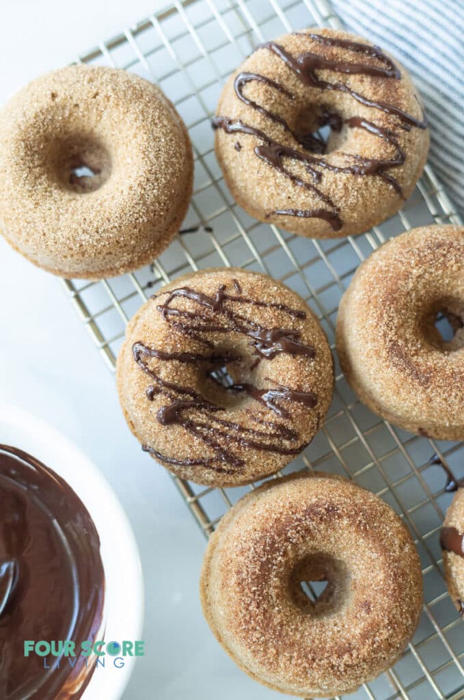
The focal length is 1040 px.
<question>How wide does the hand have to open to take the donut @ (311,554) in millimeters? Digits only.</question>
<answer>79</answer>
